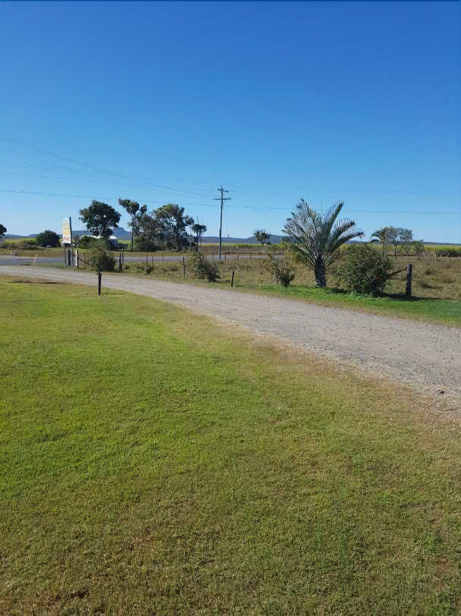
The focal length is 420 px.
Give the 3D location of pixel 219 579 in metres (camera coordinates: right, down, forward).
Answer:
(-0.06, 1.46, 2.26)

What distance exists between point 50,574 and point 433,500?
2500 mm

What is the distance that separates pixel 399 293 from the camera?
626 inches

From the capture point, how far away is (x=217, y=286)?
18.2 meters

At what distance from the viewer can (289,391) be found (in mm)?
5094

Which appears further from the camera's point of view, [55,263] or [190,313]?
[55,263]

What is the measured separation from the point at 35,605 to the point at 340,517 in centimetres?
182

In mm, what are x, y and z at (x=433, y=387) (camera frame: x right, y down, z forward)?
(2556, 993, 5266)

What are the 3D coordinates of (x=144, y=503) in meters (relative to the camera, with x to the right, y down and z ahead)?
(-0.58, 1.33, 2.86)

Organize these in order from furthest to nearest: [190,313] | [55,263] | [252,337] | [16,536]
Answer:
1. [55,263]
2. [190,313]
3. [252,337]
4. [16,536]

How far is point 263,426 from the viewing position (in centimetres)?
408

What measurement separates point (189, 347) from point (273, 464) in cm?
411

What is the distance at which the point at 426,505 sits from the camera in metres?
2.88

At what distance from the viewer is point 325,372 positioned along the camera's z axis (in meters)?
5.92

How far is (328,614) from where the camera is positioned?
6.83ft

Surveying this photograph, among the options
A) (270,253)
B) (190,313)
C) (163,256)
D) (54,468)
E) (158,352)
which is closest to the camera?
(54,468)

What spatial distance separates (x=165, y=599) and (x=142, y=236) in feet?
254

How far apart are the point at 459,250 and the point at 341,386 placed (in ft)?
260

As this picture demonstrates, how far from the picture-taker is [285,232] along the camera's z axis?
17.6 metres

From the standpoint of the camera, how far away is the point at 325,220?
16953mm

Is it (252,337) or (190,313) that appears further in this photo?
(190,313)

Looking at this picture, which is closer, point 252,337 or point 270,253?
point 252,337

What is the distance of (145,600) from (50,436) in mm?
2029
